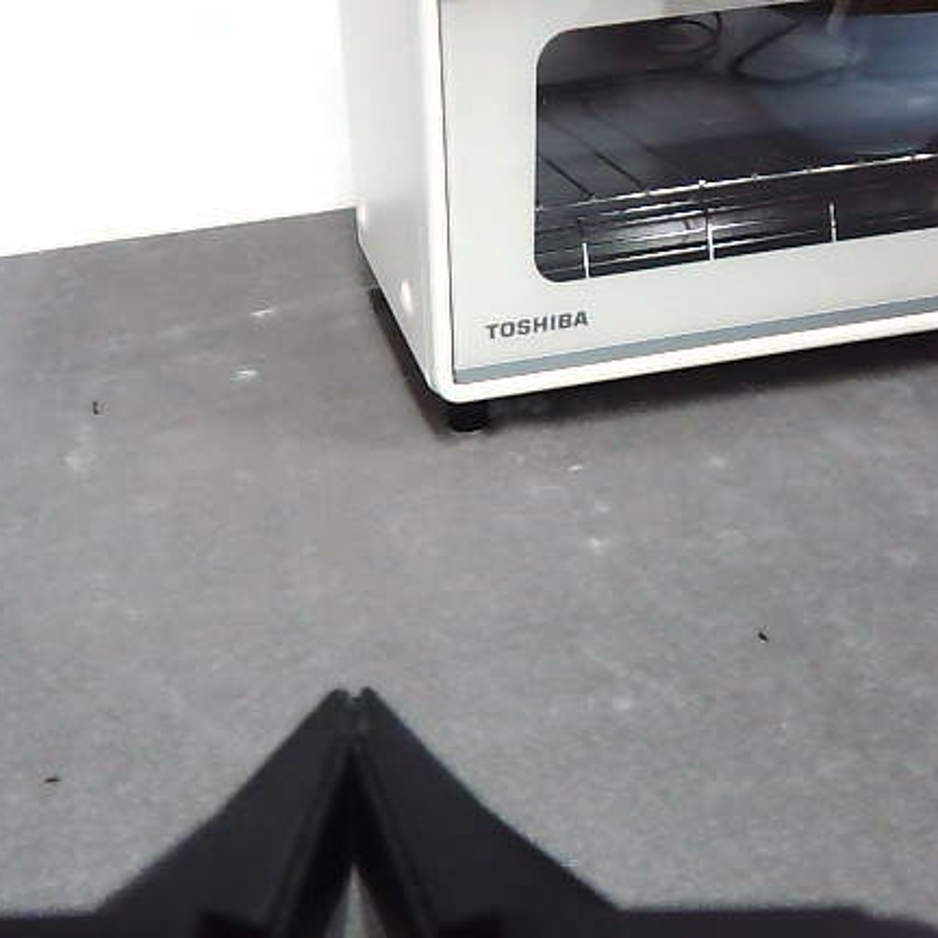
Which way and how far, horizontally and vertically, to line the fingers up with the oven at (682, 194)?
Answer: 4.9 in right, 2.2 in up
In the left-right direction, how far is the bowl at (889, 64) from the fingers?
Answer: 7.7 in right
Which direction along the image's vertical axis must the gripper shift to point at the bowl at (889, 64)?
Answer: up
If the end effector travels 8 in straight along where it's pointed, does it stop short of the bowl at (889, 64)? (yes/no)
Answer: yes
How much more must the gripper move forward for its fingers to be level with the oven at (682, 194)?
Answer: approximately 11.4 in
